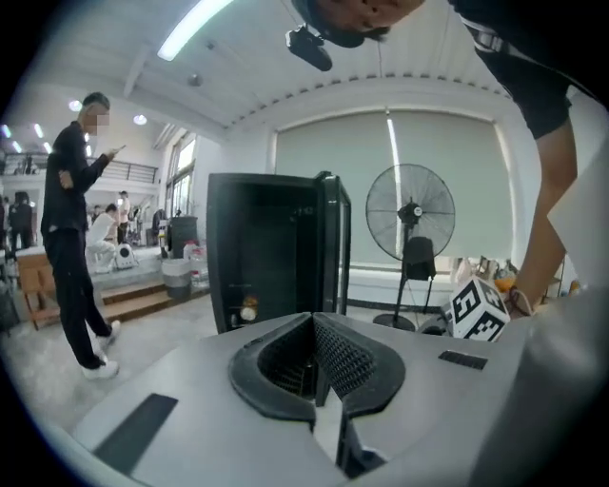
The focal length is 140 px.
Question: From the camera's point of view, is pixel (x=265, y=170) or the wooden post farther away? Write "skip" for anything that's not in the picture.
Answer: skip

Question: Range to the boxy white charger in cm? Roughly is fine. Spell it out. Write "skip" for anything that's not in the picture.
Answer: skip

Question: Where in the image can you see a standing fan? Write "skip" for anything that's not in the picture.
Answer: (x=408, y=214)

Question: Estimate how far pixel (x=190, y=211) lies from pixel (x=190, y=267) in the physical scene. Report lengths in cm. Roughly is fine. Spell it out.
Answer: two hundred nine centimetres

